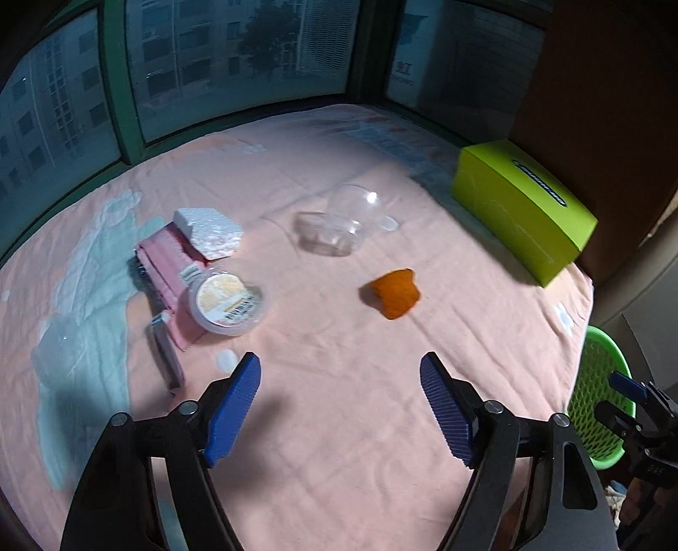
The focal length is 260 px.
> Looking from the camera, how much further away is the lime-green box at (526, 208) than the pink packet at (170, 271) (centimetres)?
~4.7 cm
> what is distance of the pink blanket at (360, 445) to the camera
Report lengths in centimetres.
~16.7 cm
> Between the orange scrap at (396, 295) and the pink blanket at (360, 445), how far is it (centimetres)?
~13.0 cm
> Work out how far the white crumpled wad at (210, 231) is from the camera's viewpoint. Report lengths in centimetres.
~21.2 cm
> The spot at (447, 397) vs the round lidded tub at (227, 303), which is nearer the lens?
The spot at (447, 397)
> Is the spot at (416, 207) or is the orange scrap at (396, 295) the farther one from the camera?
The spot at (416, 207)
